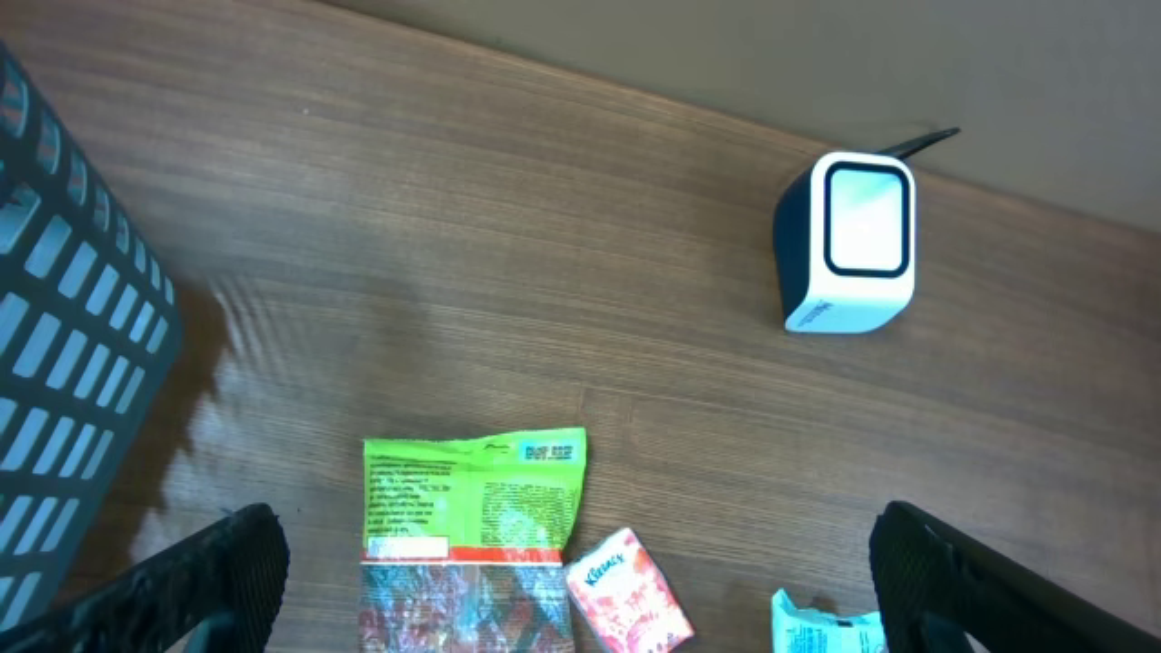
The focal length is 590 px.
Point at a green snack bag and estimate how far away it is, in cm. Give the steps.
Pixel: (474, 499)
Edge pixels: (363, 540), (565, 540)
Apparent size = 565 − 363 = 202 px
Real size ≈ 12.1 cm
Distance = focal length × real size / apparent size = 590 × 12.1 / 202 = 35.3 cm
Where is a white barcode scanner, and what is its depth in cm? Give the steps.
Pixel: (844, 214)
Edge pixels: (779, 203), (915, 241)
Apparent size = √((915 − 779)² + (241 − 203)²) = 141 px
Real size ≈ 10.4 cm
Distance = focal length × real size / apparent size = 590 × 10.4 / 141 = 43.5 cm
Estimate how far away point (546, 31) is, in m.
0.496
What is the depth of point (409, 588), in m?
0.344
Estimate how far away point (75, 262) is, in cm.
26.2
